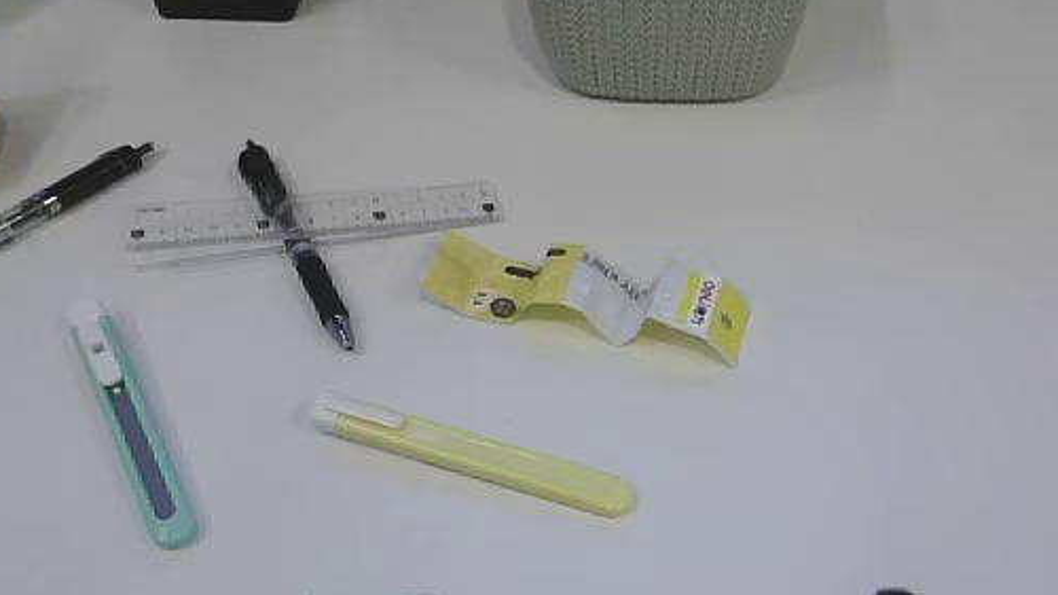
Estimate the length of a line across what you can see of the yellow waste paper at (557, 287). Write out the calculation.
Actual size ~ 14.0 cm
Edges: (431, 264), (748, 322)
Apparent size = sqrt((748 - 431)**2 + (322 - 264)**2) = 322 px
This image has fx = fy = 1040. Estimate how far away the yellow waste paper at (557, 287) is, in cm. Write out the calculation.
Depth = focal length * actual size / apparent size = 1040 * 14.0 / 322 = 45.2 cm
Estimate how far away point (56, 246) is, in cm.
46.4
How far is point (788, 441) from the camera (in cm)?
41.1
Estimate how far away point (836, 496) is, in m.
0.40
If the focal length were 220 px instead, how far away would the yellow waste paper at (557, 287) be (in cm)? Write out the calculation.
Depth = focal length * actual size / apparent size = 220 * 14.0 / 322 = 9.6 cm
